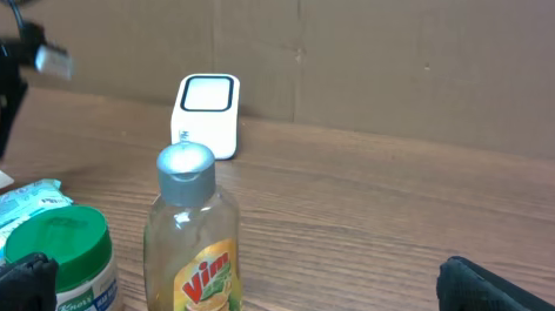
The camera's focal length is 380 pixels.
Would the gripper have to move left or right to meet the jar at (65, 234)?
Left.
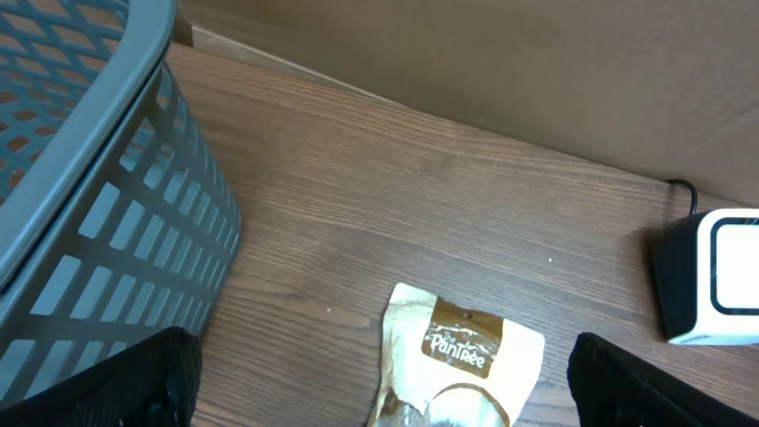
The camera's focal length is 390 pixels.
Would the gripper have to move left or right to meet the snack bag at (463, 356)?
Right.
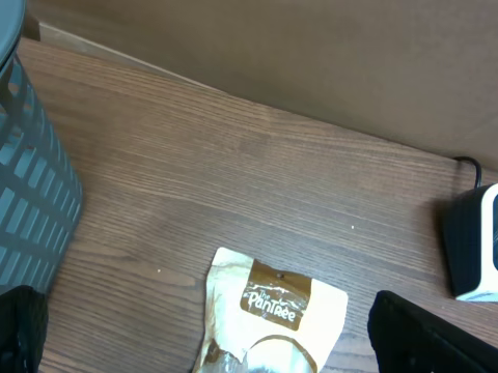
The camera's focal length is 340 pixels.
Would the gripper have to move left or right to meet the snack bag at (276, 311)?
Right.
